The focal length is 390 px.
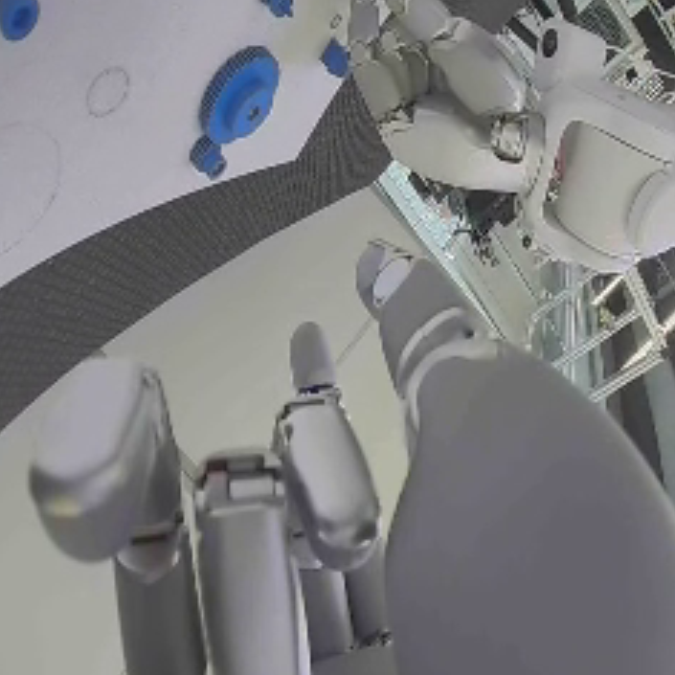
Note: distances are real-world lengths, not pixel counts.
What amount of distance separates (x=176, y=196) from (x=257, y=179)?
0.127 meters

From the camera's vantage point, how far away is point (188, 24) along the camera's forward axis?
0.187m

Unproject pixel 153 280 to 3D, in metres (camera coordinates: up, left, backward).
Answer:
(0.050, 0.187, -0.381)

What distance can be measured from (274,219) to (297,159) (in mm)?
113

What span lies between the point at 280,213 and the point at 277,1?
359 mm

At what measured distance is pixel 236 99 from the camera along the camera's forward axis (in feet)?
0.817

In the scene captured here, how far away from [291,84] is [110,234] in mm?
174

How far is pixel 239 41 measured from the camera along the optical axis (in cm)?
22.9

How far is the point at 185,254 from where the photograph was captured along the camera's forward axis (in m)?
0.404

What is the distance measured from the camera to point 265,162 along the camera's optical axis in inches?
15.59

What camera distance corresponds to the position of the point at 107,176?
0.727 ft

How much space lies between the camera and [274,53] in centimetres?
26.6

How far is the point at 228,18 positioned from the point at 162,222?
0.157 metres

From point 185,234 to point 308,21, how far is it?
0.195 m

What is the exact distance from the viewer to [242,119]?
26.2 cm

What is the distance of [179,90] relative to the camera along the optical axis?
0.221 meters

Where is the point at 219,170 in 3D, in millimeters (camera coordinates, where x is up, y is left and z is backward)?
(101, 91, -287)

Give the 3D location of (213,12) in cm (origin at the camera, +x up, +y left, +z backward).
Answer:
(14.7, 7.5, -19.5)
